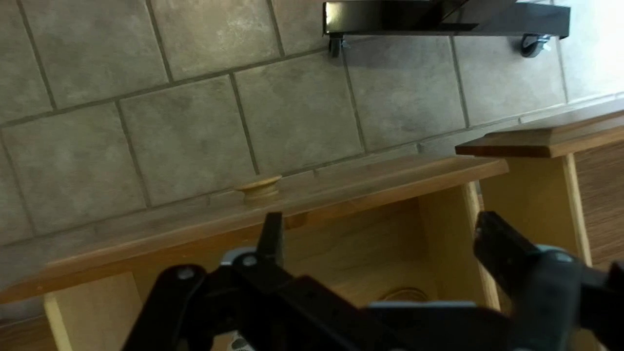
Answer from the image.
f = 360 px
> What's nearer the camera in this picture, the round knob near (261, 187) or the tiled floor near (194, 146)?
The nearer one is the round knob.
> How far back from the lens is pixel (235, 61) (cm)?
The depth is 93.4 cm.
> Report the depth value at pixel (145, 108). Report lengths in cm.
Its depth is about 93.0 cm.
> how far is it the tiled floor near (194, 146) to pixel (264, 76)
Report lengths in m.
About 0.261 m apart.
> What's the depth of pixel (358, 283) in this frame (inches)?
15.2 in, roughly.
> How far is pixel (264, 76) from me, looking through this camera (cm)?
The camera is 94.3 cm from pixel (264, 76).
